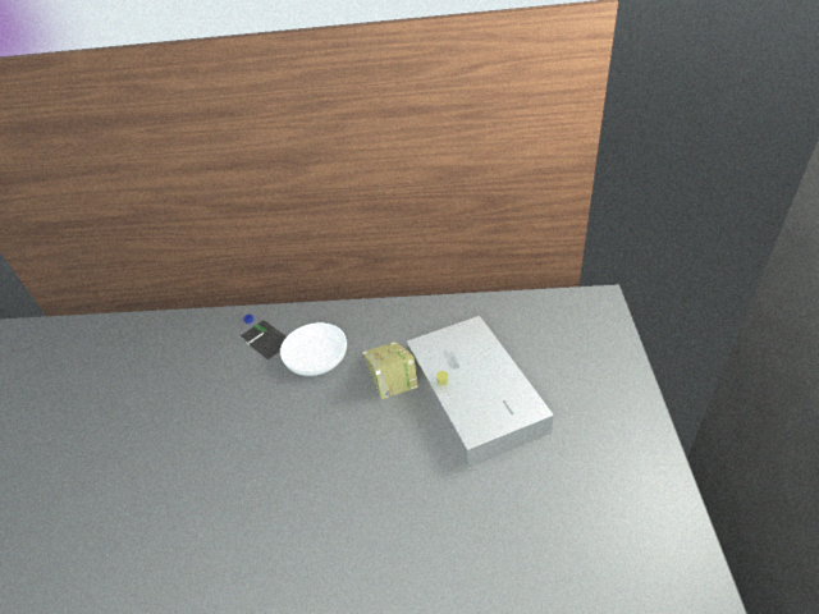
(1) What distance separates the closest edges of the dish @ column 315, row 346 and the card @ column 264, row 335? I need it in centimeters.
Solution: 1.2
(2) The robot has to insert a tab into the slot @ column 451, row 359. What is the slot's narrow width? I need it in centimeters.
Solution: 1.6
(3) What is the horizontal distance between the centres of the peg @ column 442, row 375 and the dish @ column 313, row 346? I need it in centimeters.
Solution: 22.9
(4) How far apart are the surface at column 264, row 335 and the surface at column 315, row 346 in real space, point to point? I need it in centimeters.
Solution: 10.1
